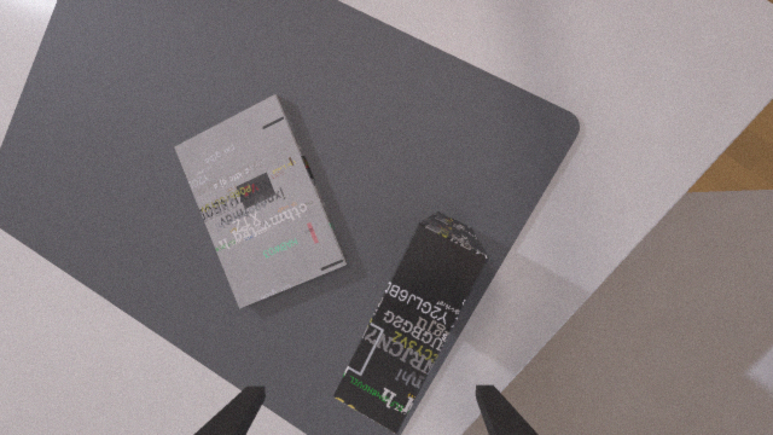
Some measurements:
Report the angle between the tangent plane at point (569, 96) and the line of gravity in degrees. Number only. 90
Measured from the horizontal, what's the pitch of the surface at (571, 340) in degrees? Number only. 90
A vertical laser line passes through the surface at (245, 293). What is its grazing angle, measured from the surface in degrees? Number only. 90
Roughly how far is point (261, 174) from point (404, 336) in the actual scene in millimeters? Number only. 274
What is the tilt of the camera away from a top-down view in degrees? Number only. 11
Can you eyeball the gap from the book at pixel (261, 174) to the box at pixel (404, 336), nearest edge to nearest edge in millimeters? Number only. 58
